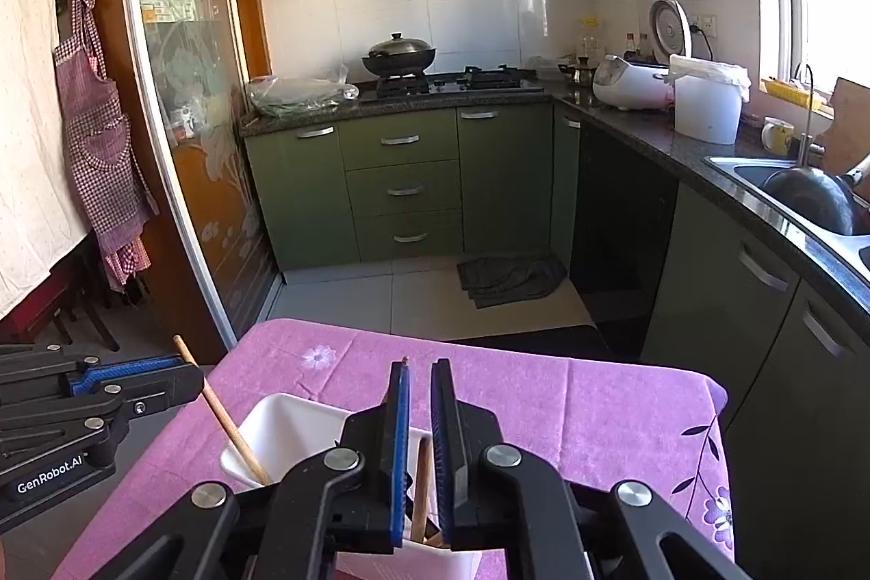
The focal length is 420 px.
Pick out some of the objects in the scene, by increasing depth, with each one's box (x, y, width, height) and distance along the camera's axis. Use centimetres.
- white plastic bucket: [669, 55, 81, 89], 82.7 cm
- black pan with lid: [363, 33, 73, 44], 158.5 cm
- clear plastic bag: [247, 65, 112, 51], 159.9 cm
- black wok: [363, 48, 73, 29], 163.2 cm

